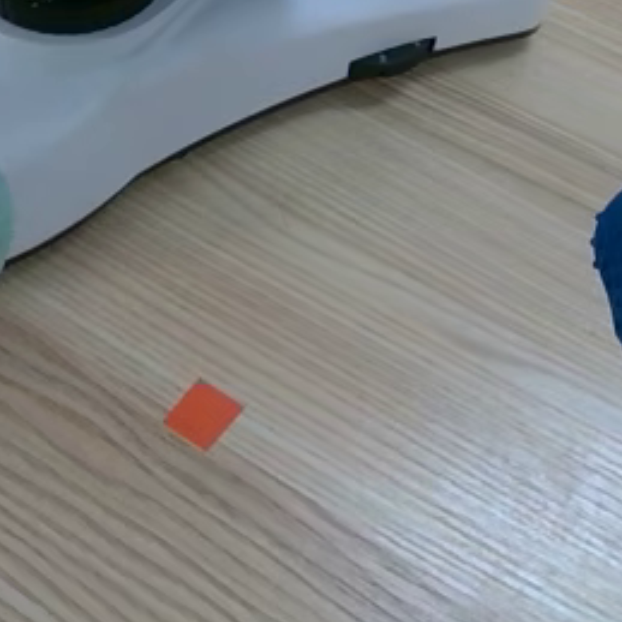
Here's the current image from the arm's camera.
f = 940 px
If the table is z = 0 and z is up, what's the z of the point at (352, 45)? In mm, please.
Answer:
35
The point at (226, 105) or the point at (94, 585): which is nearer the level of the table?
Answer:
point at (94, 585)
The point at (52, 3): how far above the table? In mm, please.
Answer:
82
